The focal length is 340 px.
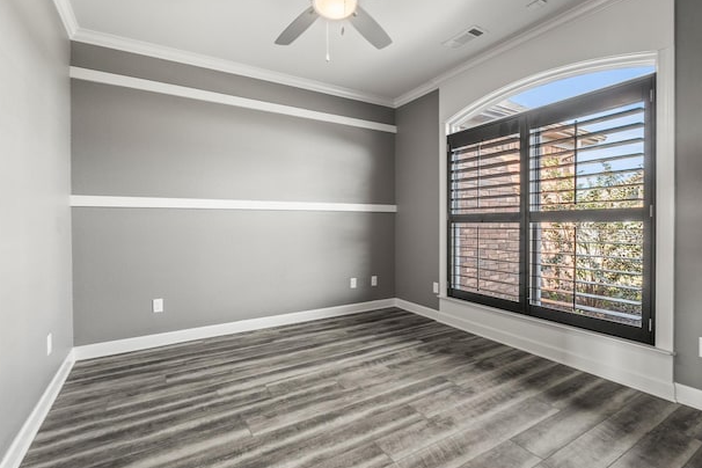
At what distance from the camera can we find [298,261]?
3938 millimetres

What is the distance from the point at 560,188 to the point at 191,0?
321cm

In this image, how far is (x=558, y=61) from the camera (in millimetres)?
2778

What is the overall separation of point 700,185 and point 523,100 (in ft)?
5.47

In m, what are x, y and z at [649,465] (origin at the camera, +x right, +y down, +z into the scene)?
(1.42, 1.10, 1.62)

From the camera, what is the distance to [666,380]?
2.21 metres

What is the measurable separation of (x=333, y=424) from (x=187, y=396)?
105 cm

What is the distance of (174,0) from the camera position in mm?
2506

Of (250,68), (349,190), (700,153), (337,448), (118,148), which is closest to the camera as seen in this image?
(337,448)

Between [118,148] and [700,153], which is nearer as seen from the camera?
[700,153]

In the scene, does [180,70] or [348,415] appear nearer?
[348,415]

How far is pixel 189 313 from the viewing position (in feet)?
11.0

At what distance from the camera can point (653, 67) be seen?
2331 mm

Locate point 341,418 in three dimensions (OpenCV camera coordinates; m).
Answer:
(-0.06, 1.09, 2.02)

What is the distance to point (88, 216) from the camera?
292 cm

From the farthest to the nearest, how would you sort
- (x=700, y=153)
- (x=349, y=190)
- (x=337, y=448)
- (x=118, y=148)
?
(x=349, y=190) → (x=118, y=148) → (x=700, y=153) → (x=337, y=448)

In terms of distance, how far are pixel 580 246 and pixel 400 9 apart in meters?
2.30

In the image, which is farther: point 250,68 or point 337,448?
point 250,68

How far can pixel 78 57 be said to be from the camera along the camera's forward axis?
9.46ft

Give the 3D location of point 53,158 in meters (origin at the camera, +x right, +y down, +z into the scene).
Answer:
(-2.05, -0.52, 2.37)

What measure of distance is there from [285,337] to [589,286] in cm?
270

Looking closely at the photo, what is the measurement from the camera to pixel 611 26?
2.47 metres

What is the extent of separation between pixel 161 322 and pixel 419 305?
9.35 ft
